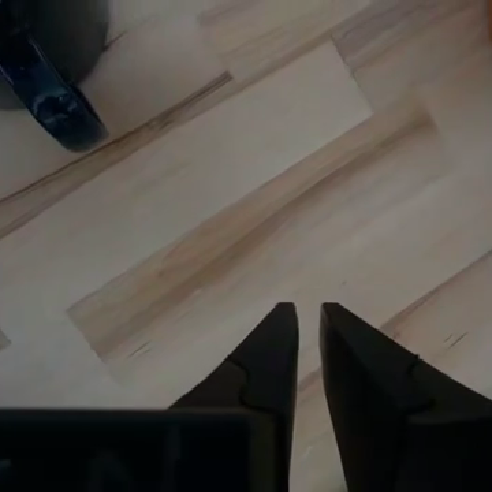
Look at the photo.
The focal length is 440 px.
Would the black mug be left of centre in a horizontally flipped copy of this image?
no

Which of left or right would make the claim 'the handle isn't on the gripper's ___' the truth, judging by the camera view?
right

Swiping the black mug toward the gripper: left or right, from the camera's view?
right

